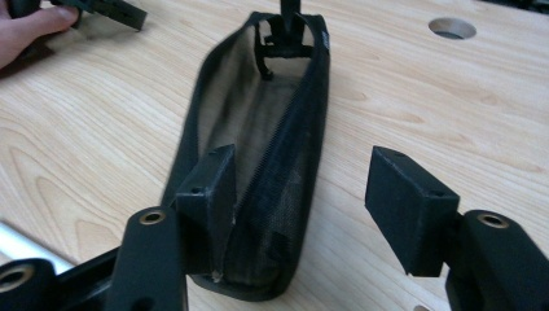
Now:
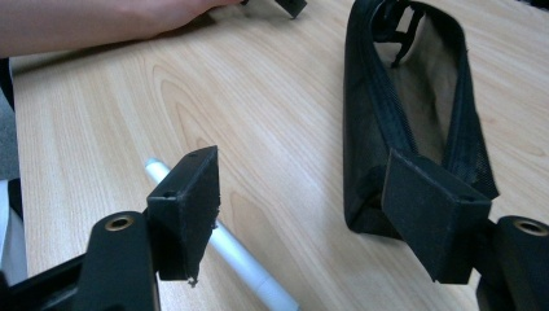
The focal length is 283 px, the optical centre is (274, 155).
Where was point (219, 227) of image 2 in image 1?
[59, 261]
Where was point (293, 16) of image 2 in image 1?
[137, 28]
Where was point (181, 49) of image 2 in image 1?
[15, 89]
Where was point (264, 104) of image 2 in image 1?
[110, 122]
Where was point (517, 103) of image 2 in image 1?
[345, 59]
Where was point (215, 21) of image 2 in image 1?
[53, 51]
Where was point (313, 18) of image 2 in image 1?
[160, 25]
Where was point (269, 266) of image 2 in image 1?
hidden
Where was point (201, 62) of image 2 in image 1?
[38, 98]
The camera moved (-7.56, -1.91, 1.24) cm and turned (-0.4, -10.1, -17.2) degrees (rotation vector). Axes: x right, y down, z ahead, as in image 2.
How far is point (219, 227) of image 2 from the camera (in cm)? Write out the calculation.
In image 1: (59, 261)
Lens distortion: small
With the camera's turn undone = (59, 261) rotated by (0.4, 10.1, 17.2) degrees = (111, 193)
Shift in x = 111 - 219 = -108 px
Pixels from centre = 111 - 274 = -163 px
Depth = (focal length * move right - pixels from centre * move ahead) / shift = (283 * (-7.56) - (-163) * 1.24) / (-108) = (-2139.48 - (-202.12)) / (-108) = -1937.36 / (-108) = 17.9 cm
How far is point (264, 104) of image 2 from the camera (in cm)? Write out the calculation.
In image 1: (110, 122)
Lens distortion: small
With the camera's turn undone = (110, 122) rotated by (0.4, 10.1, 17.2) degrees = (186, 86)
Shift in x = 186 - 264 = -78 px
Pixels from centre = 186 - 274 = -88 px
Depth = (focal length * move right - pixels from centre * move ahead) / shift = (283 * (-7.56) - (-88) * 1.24) / (-78) = (-2139.48 - (-109.12)) / (-78) = -2030.36 / (-78) = 26.0 cm
